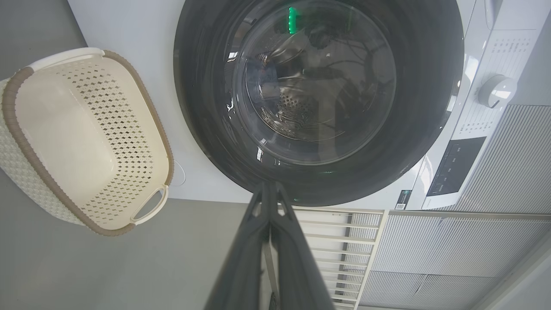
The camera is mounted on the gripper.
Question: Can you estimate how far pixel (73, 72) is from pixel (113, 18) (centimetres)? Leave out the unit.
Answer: 12.3

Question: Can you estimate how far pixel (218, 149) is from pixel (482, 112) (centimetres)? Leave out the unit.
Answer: 48.4

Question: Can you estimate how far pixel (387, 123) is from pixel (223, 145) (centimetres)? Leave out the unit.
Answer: 30.8

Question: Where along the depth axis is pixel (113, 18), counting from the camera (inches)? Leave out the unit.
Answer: 14.0

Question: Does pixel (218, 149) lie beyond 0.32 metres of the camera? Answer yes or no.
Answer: Yes.

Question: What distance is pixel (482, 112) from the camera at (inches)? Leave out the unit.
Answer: 13.9

